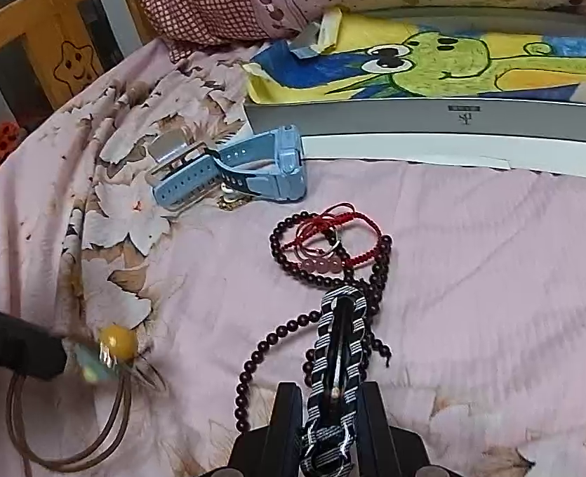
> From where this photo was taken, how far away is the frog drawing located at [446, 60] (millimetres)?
405 mm
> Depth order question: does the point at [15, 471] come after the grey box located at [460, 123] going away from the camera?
no
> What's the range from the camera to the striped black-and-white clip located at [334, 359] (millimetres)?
128 mm
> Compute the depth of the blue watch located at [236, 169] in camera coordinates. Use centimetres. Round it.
29 cm
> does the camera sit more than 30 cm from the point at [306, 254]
no
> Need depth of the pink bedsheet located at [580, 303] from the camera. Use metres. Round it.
0.18 m
